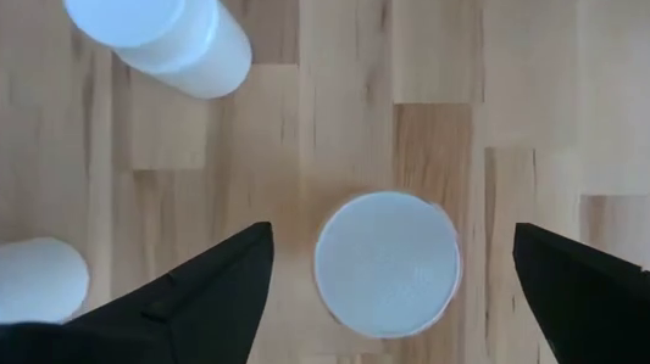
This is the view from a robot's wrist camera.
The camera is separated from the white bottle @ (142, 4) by 11 cm.
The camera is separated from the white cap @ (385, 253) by 12 cm.
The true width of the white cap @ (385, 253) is 4 cm.
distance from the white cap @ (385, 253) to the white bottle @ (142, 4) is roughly 10 cm
